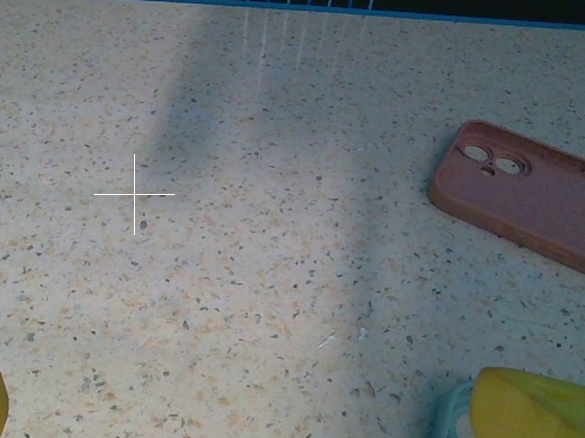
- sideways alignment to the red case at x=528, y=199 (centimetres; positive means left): -15
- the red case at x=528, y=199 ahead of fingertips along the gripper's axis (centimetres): 16
